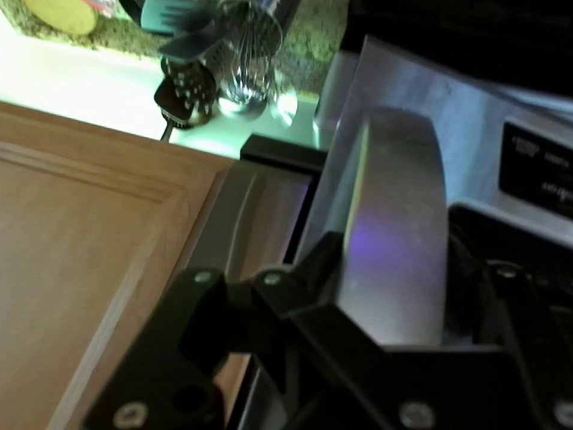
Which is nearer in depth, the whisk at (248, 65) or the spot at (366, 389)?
spot at (366, 389)
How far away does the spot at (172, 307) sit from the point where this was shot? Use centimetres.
10.9
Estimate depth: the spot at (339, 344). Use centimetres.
8.8
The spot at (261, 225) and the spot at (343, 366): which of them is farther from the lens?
spot at (261, 225)
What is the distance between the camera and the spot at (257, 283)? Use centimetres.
12.0
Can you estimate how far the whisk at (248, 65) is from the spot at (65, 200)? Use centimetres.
41.8
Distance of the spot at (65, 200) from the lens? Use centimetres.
48.3
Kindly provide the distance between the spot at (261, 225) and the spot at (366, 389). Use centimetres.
28.8
